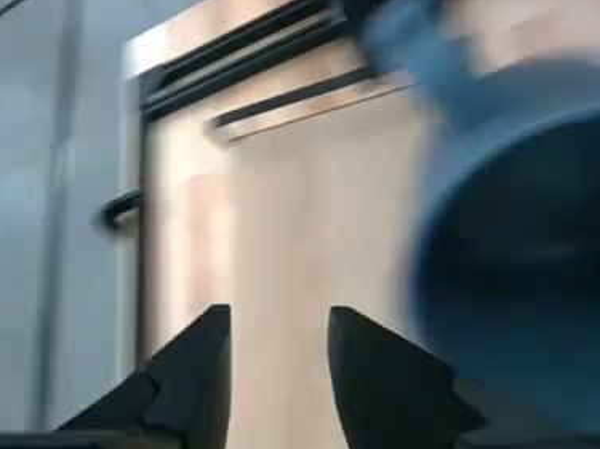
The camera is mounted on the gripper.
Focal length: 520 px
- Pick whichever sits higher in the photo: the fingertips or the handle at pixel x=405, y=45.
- the handle at pixel x=405, y=45
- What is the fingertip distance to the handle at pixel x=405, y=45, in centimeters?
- 7.1 centimeters
